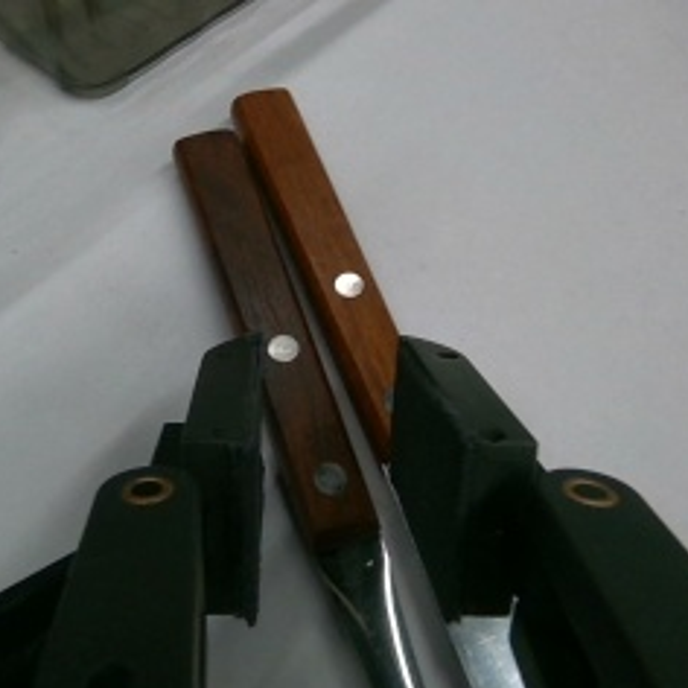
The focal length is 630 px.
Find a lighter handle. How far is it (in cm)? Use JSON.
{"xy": [327, 249], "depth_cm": 13.4}
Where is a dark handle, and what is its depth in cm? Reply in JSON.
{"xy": [263, 298], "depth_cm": 11.5}
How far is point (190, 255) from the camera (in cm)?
14.3
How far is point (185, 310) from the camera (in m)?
0.14
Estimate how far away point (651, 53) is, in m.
0.19
